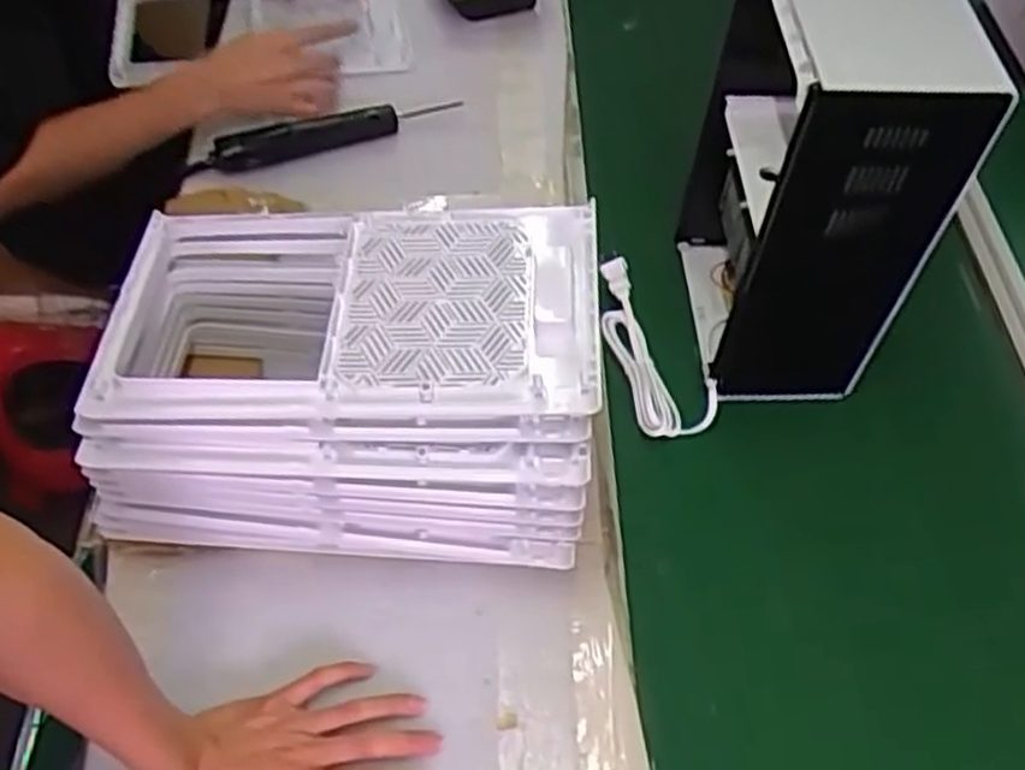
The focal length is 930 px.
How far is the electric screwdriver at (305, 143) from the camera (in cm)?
100.5
